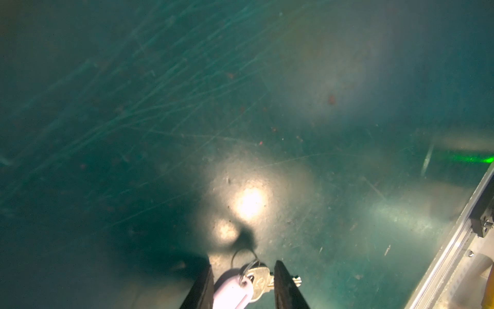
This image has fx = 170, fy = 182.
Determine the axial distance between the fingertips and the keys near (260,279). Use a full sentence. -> Depth-wise, along the approach, the keys near (260,279) lies in front of the fingers by 9 millimetres.
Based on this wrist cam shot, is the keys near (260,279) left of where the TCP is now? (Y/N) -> N
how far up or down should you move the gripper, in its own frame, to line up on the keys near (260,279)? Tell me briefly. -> The gripper should go 20 millimetres down.
